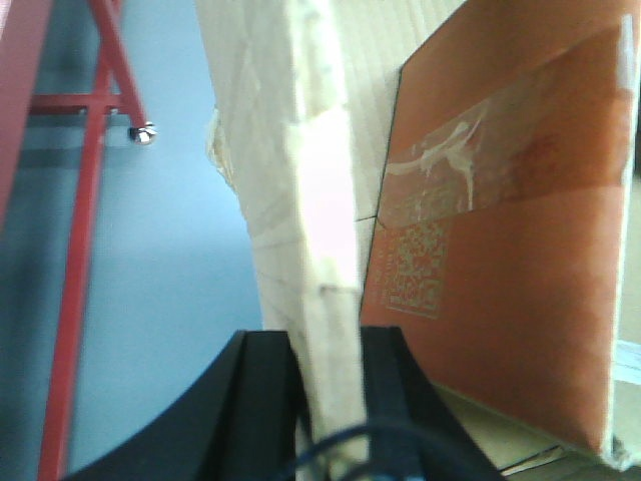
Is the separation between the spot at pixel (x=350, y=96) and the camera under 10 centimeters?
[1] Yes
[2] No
2
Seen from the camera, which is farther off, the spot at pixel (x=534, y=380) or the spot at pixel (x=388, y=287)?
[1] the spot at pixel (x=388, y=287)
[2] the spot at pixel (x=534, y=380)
1
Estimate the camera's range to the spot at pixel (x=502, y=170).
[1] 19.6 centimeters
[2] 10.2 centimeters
1
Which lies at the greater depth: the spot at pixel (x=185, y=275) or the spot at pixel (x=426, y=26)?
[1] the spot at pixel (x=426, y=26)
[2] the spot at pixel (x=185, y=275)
2
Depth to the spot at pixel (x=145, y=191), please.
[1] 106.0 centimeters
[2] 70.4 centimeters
1
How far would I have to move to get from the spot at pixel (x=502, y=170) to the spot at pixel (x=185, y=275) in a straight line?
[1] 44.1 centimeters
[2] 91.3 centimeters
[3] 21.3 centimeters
2
